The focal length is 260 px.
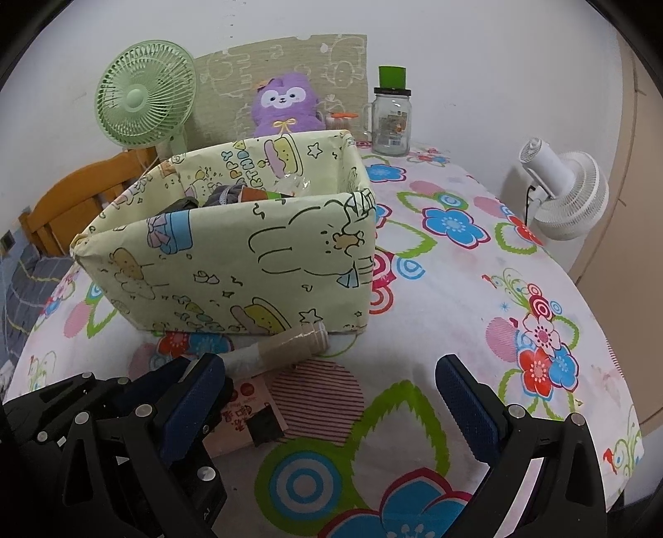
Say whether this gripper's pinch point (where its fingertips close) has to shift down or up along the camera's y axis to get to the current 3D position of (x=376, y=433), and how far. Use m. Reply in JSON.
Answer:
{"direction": "down", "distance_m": 0.045}

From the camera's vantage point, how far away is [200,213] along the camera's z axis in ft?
0.32

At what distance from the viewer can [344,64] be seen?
415 mm

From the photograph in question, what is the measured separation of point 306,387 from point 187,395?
0.262 ft

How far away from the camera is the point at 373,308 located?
0.18 m

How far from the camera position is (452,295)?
18.6cm

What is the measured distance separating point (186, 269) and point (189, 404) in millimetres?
71

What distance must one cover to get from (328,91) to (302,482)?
65.2 centimetres

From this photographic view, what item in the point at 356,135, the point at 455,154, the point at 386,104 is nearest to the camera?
the point at 386,104

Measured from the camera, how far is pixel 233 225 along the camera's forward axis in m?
0.10

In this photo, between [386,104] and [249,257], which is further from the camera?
[386,104]

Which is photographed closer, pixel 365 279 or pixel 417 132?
pixel 365 279

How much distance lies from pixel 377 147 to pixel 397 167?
0.09 m

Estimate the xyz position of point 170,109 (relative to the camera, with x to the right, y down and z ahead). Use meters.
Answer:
(-0.268, -0.296, 0.293)

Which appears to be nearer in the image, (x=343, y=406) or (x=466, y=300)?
(x=343, y=406)

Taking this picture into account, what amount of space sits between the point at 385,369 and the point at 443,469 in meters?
0.07

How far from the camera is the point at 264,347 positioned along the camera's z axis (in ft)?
0.45

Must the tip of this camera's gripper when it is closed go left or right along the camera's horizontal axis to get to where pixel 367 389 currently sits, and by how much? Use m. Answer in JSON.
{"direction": "right", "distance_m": 0.021}

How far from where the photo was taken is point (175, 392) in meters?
0.08

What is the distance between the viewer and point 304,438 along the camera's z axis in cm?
12.0

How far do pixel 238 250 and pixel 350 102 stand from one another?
0.56 metres

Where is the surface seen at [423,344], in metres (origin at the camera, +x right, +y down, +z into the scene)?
(0.062, 0.041, 0.157)

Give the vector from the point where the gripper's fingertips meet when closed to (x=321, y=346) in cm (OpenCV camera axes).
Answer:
(-0.6, -0.2, 0.9)

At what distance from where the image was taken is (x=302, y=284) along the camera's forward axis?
0.13 meters

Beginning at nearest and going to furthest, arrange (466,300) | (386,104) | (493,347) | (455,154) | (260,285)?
1. (260,285)
2. (493,347)
3. (466,300)
4. (386,104)
5. (455,154)

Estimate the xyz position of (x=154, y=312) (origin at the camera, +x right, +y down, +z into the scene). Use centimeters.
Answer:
(-12.0, 2.0, 14.5)

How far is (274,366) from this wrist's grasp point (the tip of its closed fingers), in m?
0.04
